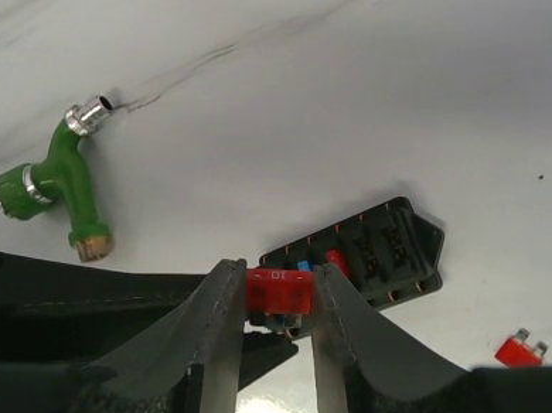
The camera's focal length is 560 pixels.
- closer: the small red fuse located at (279, 289) or the surface at (521, 246): small red fuse located at (279, 289)
- the surface at (215, 68) observed depth (inches): 14.2
- the surface at (288, 154) range from camera (inches): 13.1
- straight-line distance the surface at (246, 310) to the small red fuse located at (279, 289) (inches): 0.4
- depth offset the surface at (162, 259) relative to the surface at (457, 204) (inches): 3.5
